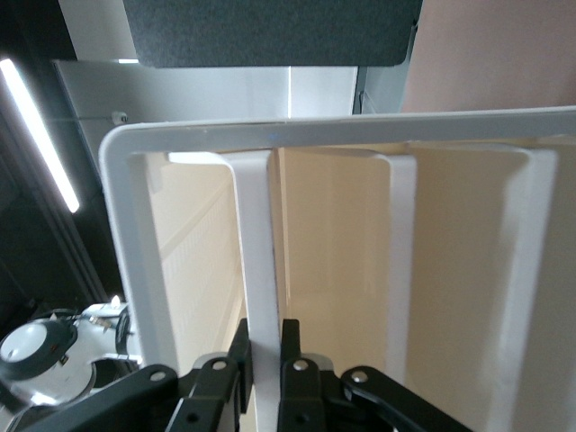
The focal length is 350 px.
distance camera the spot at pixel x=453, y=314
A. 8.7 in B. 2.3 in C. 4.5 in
A.
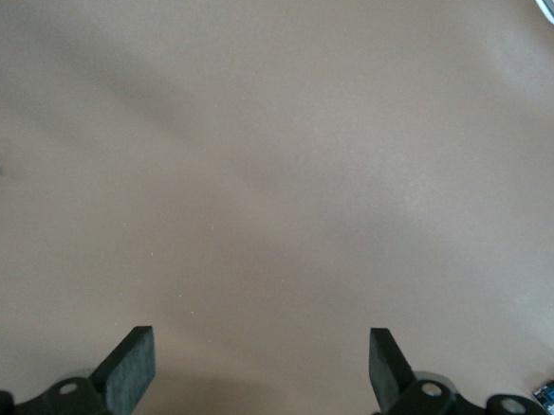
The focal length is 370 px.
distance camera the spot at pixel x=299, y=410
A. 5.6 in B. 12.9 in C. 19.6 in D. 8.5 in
C.
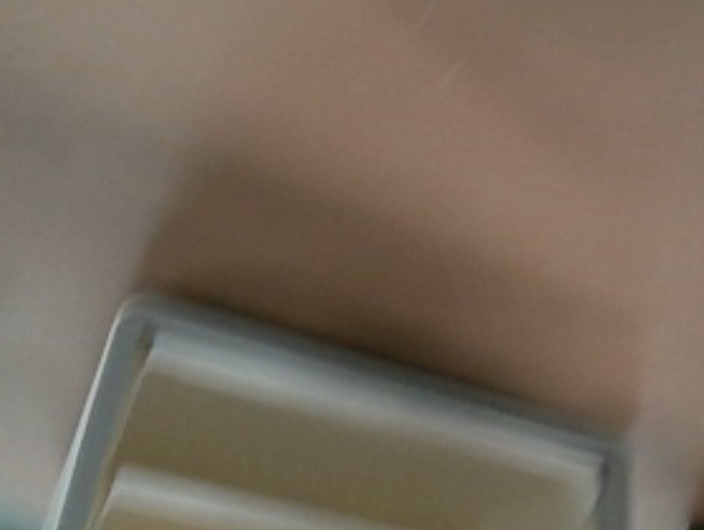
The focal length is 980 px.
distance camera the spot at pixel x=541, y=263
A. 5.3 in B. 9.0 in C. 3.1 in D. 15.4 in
D.
